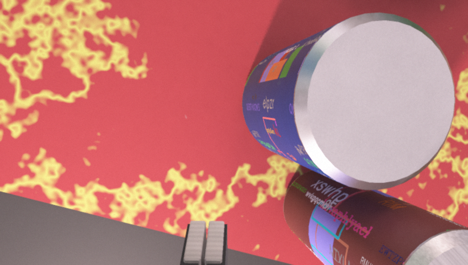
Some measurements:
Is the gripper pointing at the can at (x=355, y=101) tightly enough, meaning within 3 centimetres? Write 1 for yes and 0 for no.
0
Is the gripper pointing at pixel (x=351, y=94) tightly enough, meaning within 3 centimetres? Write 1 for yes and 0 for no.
0
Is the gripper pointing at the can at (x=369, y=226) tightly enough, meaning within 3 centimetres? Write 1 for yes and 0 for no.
0
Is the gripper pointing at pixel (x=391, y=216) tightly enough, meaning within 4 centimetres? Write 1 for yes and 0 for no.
0
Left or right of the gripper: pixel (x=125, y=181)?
Left.
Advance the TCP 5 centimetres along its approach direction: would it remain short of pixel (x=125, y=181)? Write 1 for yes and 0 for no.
1
